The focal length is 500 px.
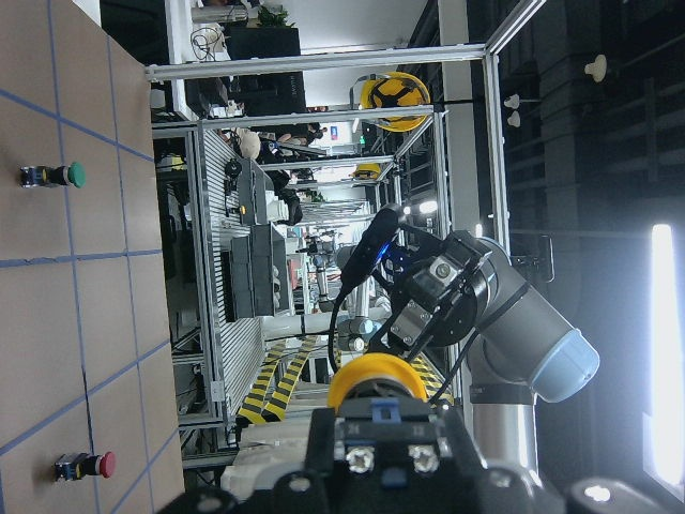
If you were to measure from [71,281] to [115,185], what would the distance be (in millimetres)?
285

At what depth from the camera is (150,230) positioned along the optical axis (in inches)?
49.18

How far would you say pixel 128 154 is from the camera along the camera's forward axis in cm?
114.0

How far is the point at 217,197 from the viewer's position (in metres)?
2.044

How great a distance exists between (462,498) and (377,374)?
0.085 metres

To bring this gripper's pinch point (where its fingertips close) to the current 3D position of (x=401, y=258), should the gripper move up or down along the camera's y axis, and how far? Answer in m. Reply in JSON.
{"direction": "up", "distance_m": 0.058}

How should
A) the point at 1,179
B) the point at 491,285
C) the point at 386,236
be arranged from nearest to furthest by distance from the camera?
1. the point at 386,236
2. the point at 491,285
3. the point at 1,179

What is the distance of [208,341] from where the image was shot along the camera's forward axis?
1.904 metres

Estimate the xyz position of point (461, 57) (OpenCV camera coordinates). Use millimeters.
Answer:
(285, -495, 1218)

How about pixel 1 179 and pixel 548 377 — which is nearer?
pixel 548 377

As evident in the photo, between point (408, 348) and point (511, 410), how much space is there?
25.2 centimetres

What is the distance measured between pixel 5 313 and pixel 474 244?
2.044 ft

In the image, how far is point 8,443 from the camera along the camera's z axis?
2.138ft

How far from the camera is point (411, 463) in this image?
121 millimetres

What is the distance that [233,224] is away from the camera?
2269 mm

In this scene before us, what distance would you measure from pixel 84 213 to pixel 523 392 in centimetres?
79.7

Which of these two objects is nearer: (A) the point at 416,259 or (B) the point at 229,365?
(A) the point at 416,259

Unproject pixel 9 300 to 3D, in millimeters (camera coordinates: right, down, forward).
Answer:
(-459, 56, 676)

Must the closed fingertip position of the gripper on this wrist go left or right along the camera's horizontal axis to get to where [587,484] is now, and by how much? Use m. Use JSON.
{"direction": "right", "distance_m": 0.039}

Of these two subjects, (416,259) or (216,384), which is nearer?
(416,259)

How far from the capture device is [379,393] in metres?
0.172

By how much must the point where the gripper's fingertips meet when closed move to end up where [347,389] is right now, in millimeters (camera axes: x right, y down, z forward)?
(-12, -8, 28)

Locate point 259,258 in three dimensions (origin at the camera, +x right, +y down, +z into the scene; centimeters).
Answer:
(-36.3, -0.2, 209.9)

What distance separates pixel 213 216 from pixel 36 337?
1.268m

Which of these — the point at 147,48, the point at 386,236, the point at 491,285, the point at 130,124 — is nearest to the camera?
the point at 386,236

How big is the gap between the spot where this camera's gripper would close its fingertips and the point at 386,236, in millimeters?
280

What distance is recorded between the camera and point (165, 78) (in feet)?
4.213
